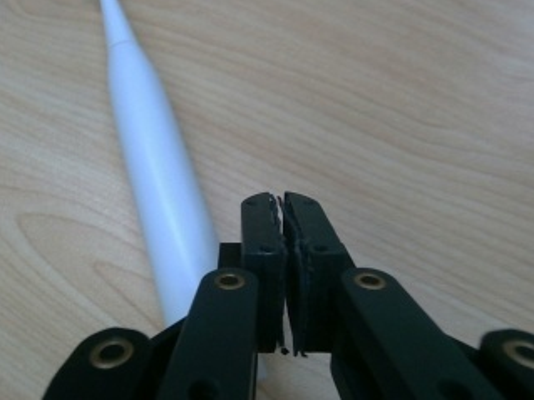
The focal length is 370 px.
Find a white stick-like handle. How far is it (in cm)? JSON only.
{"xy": [178, 228], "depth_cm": 12.9}
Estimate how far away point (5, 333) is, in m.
0.126
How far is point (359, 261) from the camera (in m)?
0.138
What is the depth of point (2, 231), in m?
0.143
